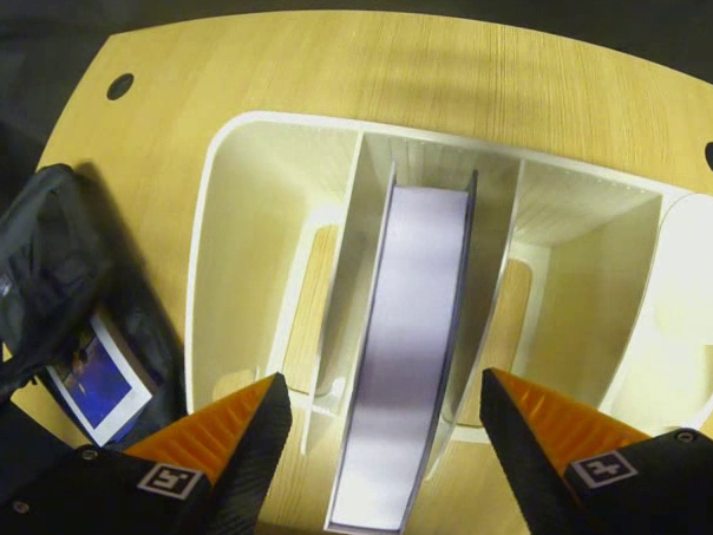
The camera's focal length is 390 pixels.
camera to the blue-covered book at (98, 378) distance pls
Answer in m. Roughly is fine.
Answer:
0.34 m
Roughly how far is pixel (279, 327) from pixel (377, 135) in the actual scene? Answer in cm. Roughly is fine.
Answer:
24 cm
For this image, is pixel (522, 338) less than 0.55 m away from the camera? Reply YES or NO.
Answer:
YES
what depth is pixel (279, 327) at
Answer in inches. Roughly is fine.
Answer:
14 in
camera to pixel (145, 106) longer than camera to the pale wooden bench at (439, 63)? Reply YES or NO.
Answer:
YES
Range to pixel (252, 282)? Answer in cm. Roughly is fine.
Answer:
28 cm
